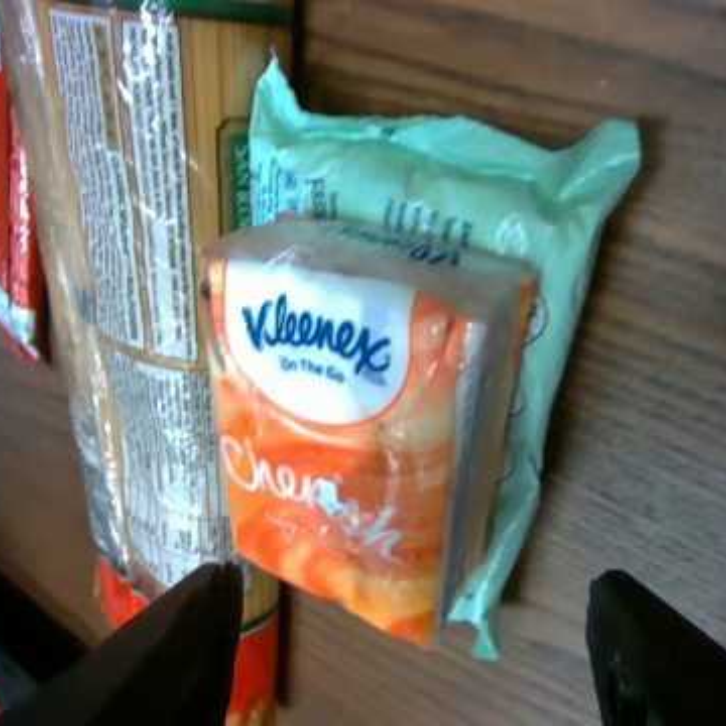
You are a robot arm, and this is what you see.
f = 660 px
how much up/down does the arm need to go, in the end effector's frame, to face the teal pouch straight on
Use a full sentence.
The gripper-frame vertical offset from the gripper line to the teal pouch comes out to 5 cm up.
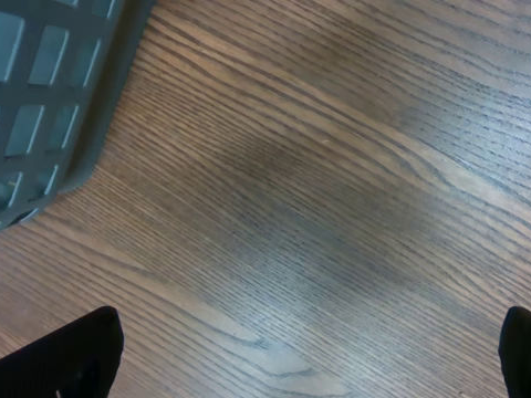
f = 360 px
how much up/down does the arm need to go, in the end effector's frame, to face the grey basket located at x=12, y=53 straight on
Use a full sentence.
The gripper-frame vertical offset from the gripper line to the grey basket comes out to 6 cm up.
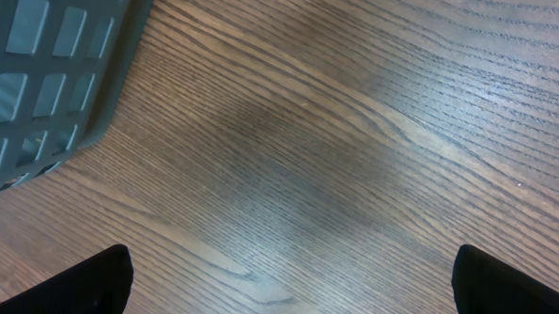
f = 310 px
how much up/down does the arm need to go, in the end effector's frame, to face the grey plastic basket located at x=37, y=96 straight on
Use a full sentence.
The gripper-frame vertical offset from the gripper line to the grey plastic basket comes out to 3 cm up.
